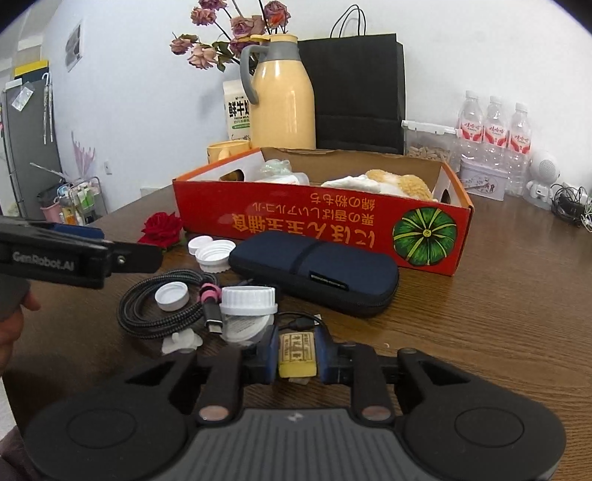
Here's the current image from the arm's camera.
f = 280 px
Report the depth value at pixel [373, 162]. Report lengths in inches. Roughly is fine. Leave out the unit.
17
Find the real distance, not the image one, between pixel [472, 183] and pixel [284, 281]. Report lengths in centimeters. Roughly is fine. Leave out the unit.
48
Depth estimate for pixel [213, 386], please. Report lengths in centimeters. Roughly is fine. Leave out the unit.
6
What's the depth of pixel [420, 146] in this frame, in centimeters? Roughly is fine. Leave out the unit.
51
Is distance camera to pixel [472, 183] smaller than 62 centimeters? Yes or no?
Yes
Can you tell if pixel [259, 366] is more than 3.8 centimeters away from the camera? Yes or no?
Yes
